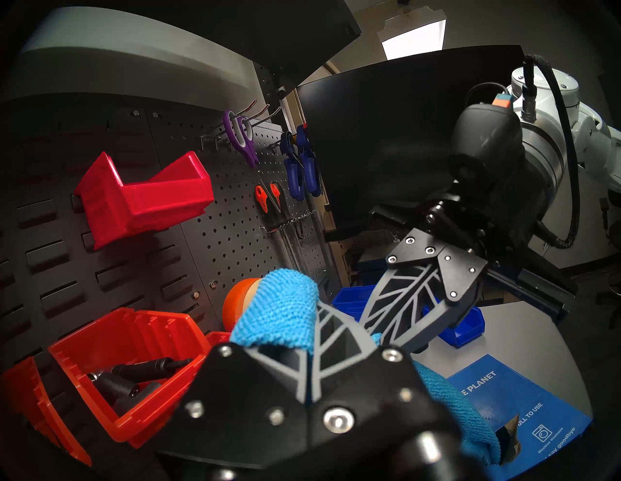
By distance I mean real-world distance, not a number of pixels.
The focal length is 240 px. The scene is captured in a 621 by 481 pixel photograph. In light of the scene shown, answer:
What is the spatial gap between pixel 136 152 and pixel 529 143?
45.6 cm

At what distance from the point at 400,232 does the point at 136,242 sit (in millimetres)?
332

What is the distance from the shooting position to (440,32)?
782mm

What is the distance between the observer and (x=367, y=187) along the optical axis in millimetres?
559

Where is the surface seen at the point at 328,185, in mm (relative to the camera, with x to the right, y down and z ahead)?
(47, -136, 569)

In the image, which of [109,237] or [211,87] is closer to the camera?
[109,237]

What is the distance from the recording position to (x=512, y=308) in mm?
630

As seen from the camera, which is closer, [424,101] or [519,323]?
[424,101]

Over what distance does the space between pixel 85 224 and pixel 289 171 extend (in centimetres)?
45.9

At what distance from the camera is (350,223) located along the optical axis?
584 millimetres

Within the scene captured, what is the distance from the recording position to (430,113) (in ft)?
1.643

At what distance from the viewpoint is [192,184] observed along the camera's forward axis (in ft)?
0.800

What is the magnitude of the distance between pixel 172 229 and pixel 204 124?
9.36 inches

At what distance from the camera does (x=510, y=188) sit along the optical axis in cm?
12.3

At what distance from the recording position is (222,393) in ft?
0.199

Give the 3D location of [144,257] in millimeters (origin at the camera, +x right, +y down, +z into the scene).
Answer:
(-230, 22, 307)

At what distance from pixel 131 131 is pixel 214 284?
27.9 centimetres

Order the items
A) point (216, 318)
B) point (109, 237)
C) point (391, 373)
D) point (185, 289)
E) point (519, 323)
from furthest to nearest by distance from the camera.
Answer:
point (519, 323), point (216, 318), point (185, 289), point (109, 237), point (391, 373)

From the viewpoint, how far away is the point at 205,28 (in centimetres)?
43.2

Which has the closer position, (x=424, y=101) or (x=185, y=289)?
(x=185, y=289)

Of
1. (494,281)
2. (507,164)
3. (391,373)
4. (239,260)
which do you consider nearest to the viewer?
(391,373)

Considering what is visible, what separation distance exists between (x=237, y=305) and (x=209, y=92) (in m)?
0.608

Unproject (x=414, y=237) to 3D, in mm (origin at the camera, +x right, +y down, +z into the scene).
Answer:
(73, -3, 160)
